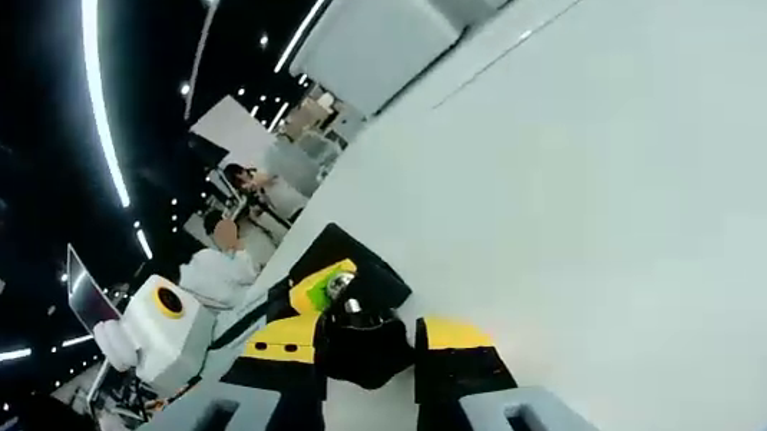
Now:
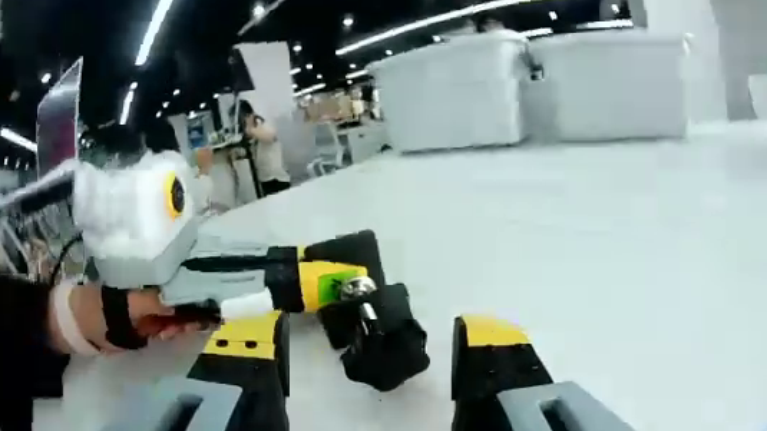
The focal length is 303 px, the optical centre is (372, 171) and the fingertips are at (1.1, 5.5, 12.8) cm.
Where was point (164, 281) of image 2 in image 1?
[198, 370]
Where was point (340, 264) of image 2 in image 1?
[324, 269]
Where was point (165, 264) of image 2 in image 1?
[191, 356]
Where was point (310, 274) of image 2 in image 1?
[299, 294]
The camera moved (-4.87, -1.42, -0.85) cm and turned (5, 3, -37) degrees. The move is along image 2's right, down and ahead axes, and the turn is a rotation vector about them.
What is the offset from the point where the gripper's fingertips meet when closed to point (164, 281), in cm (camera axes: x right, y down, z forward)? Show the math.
Match in image 1: (198, 370)
Lens distortion: too large to triangulate
Depth ~ 14.1 cm
Right of the camera ~ -12.5 cm
Down from the camera ~ 6.6 cm
From the fingertips = (right, down, depth) - fingertips = (-12.5, 6.6, 14.1) - (1.1, 5.5, 12.8) = (-13.6, 1.1, 1.3) cm
Is that point where the fingertips would close? no
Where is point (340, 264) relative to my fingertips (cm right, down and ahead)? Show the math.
Match in image 1: (324, 269)
Lens distortion: small
With the camera's turn undone = (324, 269) rotated by (-5, -3, 37) degrees = (247, 242)
Disparity in x = 247 - 340 = -93 px
Pixels from centre = 247 - 372 = -125 px
Depth = (focal length * move right - pixels from centre * move ahead) / disparity = (303 * (-4.87) - (-125) * (-0.85)) / (-93) = (-1475.61 - 106.25) / (-93) = -1581.86 / (-93) = 17.0 cm
Right of the camera ~ -1.9 cm
Down from the camera ~ 5.4 cm
From the fingertips = (right, down, depth) - fingertips = (-1.9, 5.4, 17.0) - (1.1, 5.5, 12.8) = (-3.0, -0.1, 4.2) cm
Is that point where the fingertips would close? no
